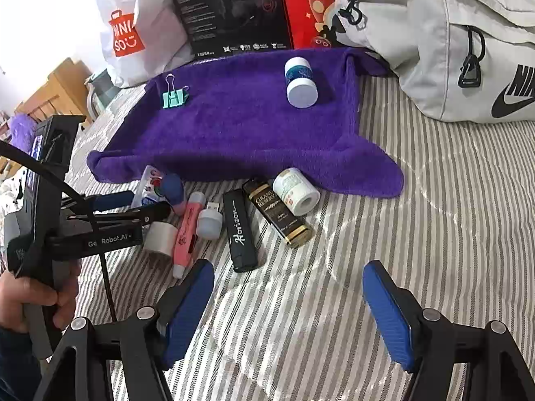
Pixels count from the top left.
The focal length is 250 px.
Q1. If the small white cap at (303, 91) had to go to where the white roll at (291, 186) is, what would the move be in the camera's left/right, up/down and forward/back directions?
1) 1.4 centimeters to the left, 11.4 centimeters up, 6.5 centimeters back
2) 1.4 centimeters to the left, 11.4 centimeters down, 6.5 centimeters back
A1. 2) 1.4 centimeters to the left, 11.4 centimeters down, 6.5 centimeters back

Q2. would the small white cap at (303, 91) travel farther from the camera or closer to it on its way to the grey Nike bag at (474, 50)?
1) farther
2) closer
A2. 2) closer

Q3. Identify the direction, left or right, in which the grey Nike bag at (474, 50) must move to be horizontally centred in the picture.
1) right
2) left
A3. 2) left

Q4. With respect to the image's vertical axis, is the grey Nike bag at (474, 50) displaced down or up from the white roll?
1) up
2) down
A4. 1) up

